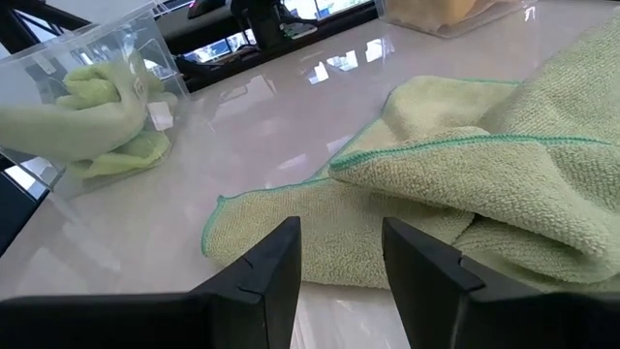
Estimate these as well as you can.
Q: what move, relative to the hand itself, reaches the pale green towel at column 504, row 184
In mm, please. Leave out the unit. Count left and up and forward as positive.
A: -75, 3, 36
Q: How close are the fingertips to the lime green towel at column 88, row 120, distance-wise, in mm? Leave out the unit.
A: 347
